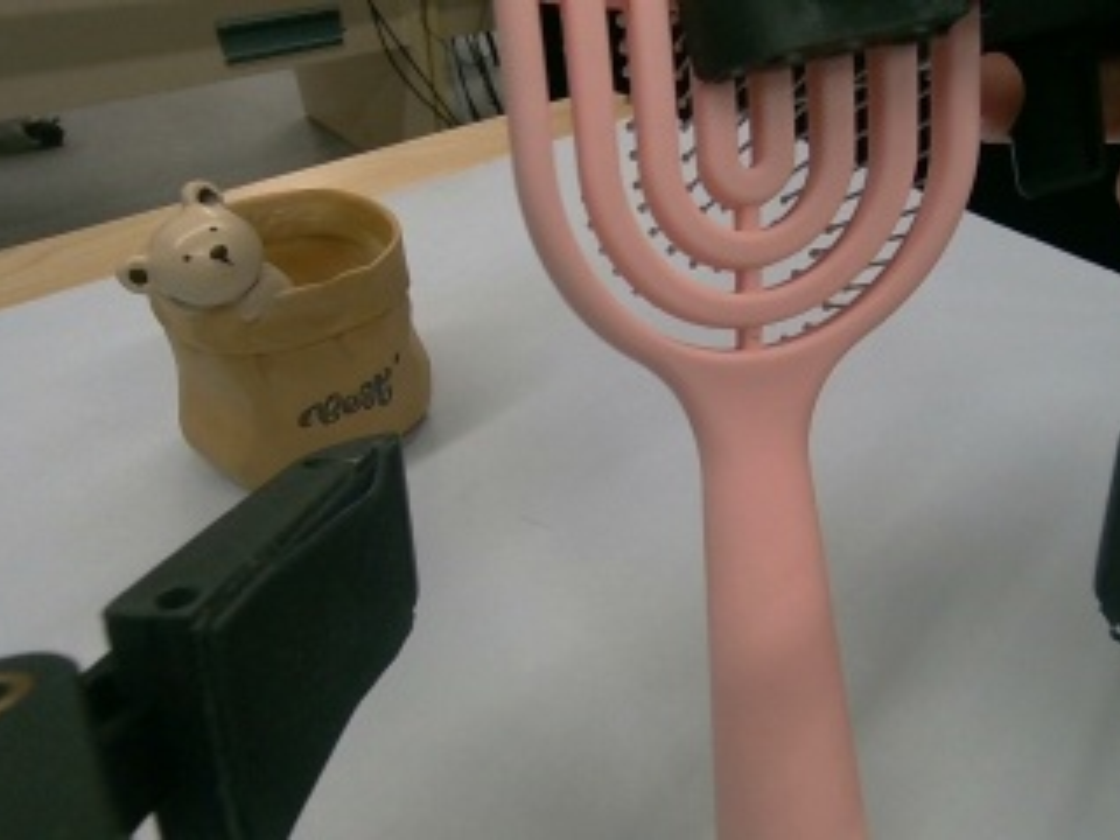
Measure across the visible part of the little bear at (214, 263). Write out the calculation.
True span ≈ 3.0 cm
Edge pixels: (180, 307), (247, 221)
Span in the image = √((247 - 180)² + (307 - 221)²) = 109 px
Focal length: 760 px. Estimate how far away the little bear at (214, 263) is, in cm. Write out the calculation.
Depth = focal length × true span / span in the image = 760 × 3.0 / 109 = 20.9 cm
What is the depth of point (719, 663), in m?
0.123
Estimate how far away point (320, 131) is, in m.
1.883
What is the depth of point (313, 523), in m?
0.073
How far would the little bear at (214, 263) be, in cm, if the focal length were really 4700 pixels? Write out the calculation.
Depth = focal length × true span / span in the image = 4700 × 3.0 / 109 = 129.4 cm
